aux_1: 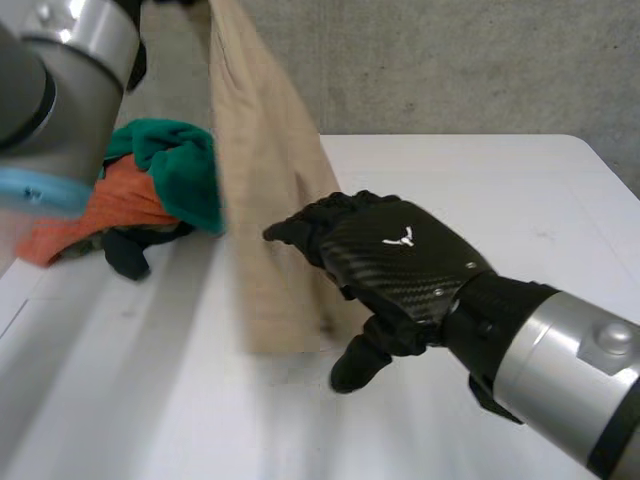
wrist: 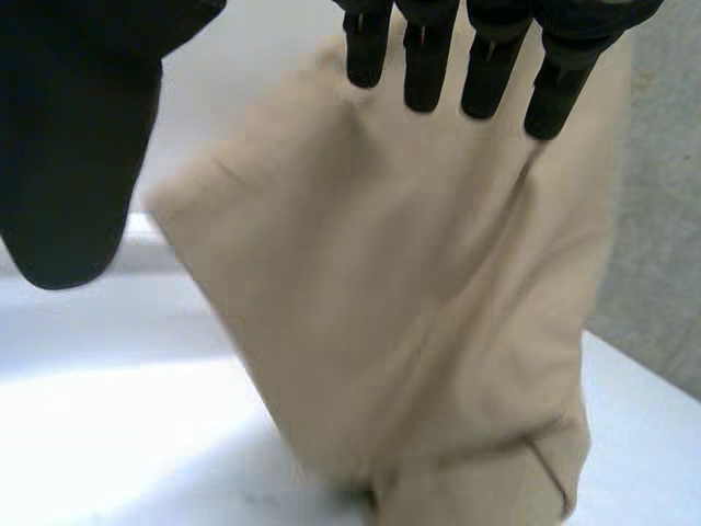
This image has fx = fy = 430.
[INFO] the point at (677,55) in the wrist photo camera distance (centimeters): 64.5
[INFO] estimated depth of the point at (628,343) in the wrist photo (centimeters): 71.6
